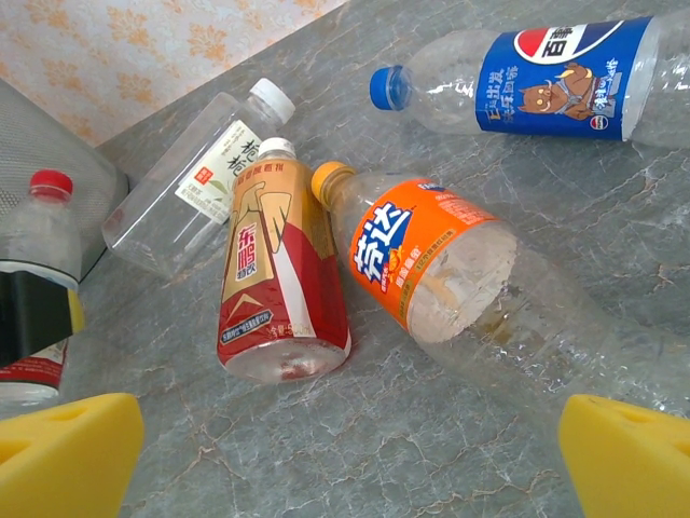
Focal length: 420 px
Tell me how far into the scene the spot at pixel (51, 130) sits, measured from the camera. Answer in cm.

45.8 centimeters or so.

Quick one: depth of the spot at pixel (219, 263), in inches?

I'd estimate 14.4 inches.

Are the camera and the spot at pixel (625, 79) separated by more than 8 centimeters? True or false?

True

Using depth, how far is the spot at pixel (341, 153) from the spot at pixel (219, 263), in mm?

It comes to 142 millimeters.

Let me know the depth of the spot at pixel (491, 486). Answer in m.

I'd estimate 0.190 meters.

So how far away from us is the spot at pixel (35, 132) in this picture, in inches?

17.1 inches from the camera.

